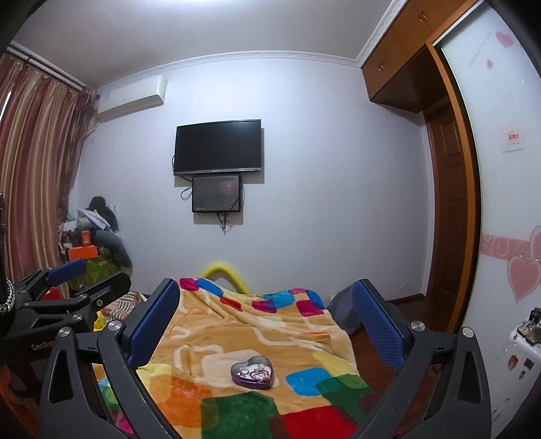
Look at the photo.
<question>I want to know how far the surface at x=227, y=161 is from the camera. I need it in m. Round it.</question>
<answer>1.6 m.</answer>
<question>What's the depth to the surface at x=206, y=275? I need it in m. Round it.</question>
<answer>1.7 m.</answer>
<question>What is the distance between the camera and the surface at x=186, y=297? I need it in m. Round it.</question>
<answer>0.8 m.</answer>
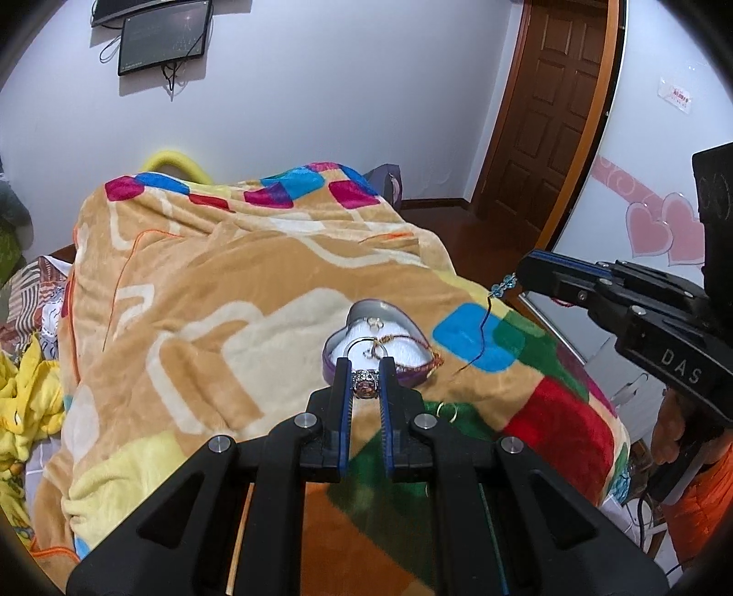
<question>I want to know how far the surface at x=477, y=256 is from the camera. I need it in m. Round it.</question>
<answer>1.7 m.</answer>
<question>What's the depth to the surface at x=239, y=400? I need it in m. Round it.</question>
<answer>0.2 m.</answer>
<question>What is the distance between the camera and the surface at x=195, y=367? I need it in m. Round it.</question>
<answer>0.2 m.</answer>
